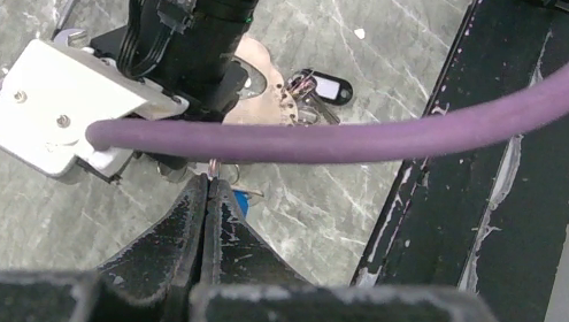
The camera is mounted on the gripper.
Comparing point (392, 21) with point (423, 248), the object at greater depth is point (392, 21).
The scene depth at point (458, 263) is 14.1 inches.
Point (522, 36) sits 17.0 inches from the camera.
Relative to the camera, point (374, 108) sits at a depth of 15.7 inches.
